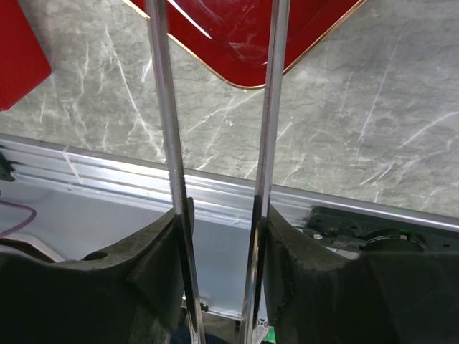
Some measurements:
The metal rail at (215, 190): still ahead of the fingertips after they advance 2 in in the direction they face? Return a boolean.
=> true
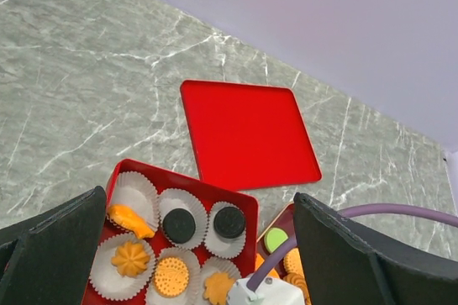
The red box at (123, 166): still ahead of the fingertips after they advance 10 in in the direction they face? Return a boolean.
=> false
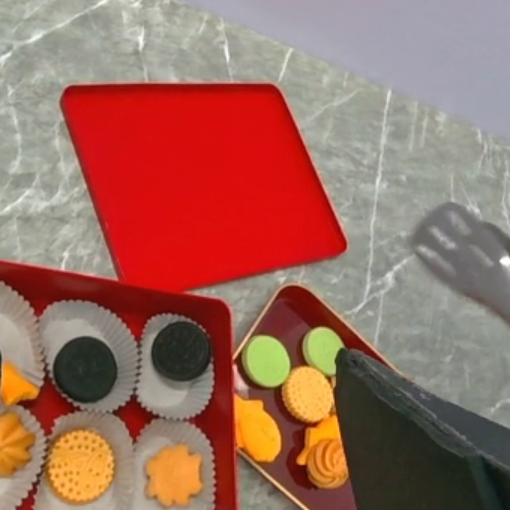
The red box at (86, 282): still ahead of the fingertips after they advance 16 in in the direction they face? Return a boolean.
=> false
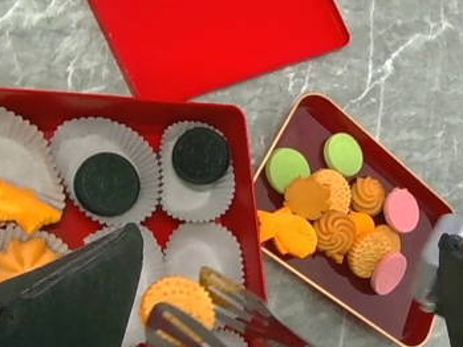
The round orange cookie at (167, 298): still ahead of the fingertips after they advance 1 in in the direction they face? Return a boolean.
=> true
